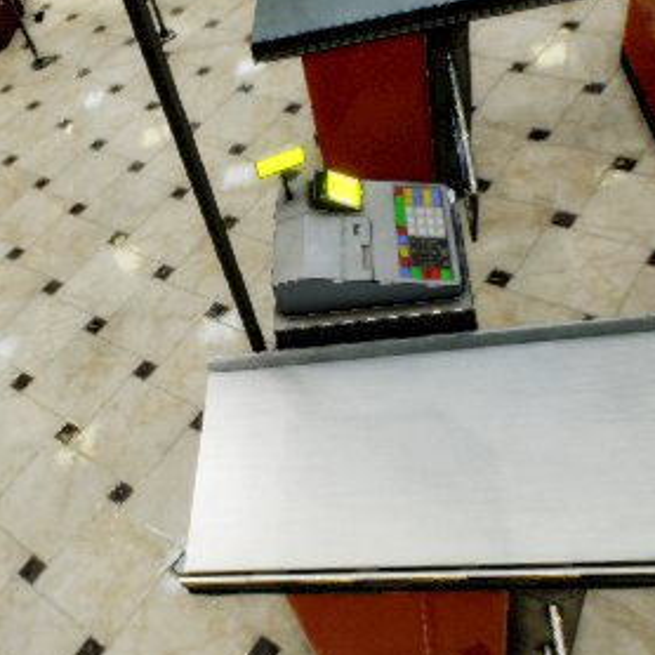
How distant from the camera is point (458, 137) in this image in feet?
10.2

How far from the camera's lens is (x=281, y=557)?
1615 millimetres

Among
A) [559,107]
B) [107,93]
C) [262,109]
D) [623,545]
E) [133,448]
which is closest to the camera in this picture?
[623,545]

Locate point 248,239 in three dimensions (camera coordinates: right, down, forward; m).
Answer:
(-0.42, -0.44, 3.80)

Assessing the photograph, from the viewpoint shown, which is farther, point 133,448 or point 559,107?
point 559,107

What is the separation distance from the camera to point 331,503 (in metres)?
1.68

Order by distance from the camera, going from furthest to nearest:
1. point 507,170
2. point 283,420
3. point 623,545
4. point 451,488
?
point 507,170 > point 283,420 > point 451,488 > point 623,545

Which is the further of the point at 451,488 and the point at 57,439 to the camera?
the point at 57,439

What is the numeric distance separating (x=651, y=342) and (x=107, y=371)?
233cm

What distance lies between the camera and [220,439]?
1.84 meters

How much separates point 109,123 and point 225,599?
3333 millimetres

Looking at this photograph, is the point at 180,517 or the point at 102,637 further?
the point at 180,517

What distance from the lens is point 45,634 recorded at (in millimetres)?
2579

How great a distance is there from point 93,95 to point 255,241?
6.99 feet

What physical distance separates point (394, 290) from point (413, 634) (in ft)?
2.73

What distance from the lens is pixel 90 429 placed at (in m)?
3.16

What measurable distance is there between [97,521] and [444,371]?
5.48ft

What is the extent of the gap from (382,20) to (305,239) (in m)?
1.46

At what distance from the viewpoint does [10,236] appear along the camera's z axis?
4173 mm

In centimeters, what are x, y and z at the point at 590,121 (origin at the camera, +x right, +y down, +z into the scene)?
(125, -100, 394)

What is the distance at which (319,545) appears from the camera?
5.32 feet

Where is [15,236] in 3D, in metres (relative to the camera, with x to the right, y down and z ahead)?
(-1.81, -0.52, 4.17)

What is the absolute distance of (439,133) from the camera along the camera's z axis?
3473 millimetres
